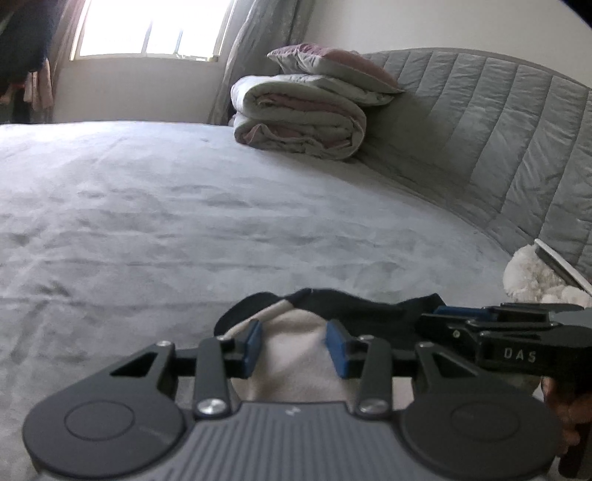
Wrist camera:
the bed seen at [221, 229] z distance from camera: 339 mm.
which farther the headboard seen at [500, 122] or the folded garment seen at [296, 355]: The headboard.
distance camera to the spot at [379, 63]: 1087 mm.
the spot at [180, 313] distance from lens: 203 mm.
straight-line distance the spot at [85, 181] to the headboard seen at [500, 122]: 1080 mm.
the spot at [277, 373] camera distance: 127 mm.
